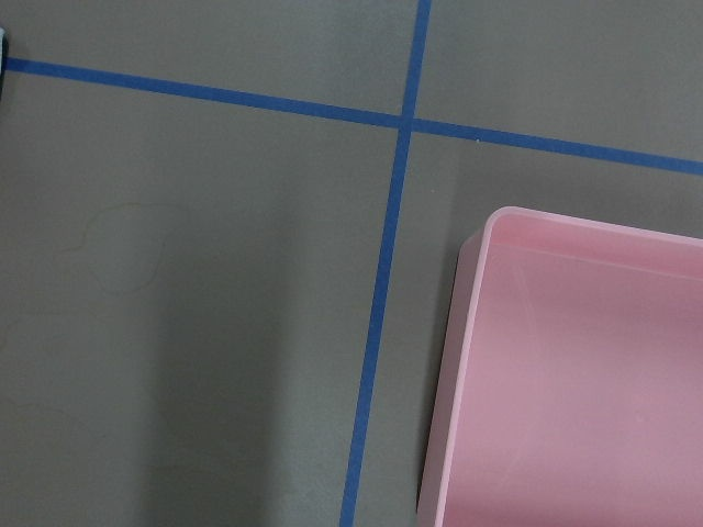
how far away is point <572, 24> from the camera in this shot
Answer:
The z-distance from the camera to point <572, 24> is 399mm.
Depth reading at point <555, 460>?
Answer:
The z-distance from the camera to point <555, 460> is 386mm.
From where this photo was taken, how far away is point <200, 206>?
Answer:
The range from the camera to point <200, 206> is 392mm.
